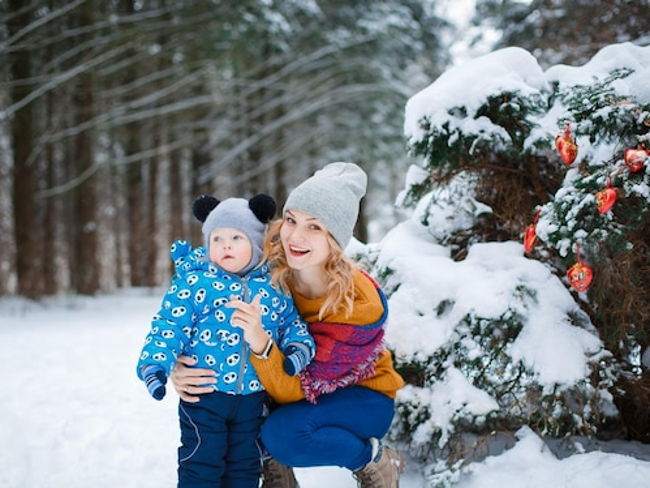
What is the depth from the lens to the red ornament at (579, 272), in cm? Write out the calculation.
Edges: (578, 245), (581, 292)
Real size across the view ~ 20.6 cm
Size in pixels = sqrt((581 - 578)**2 + (292 - 245)**2) = 47 px
Focal length ~ 550 px
Depth = focal length * real size / size in pixels = 550 * 20.6 / 47 = 241.1 cm
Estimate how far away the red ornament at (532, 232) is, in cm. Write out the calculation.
Edges: (537, 210), (531, 251)
Real size across the view ~ 20.0 cm
Size in pixels = sqrt((537 - 531)**2 + (251 - 210)**2) = 41 px
Depth = focal length * real size / size in pixels = 550 * 20.0 / 41 = 268.3 cm
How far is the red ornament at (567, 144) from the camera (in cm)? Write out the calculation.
Edges: (569, 122), (568, 166)
Real size across the view ~ 19.5 cm
Size in pixels = sqrt((569 - 568)**2 + (166 - 122)**2) = 44 px
Depth = focal length * real size / size in pixels = 550 * 19.5 / 44 = 243.8 cm
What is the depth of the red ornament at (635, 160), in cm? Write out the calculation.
Edges: (624, 155), (648, 155)
Real size across the view ~ 10.0 cm
Size in pixels = 648 - 624 = 24 px
Depth = focal length * real size / size in pixels = 550 * 10.0 / 24 = 229.2 cm
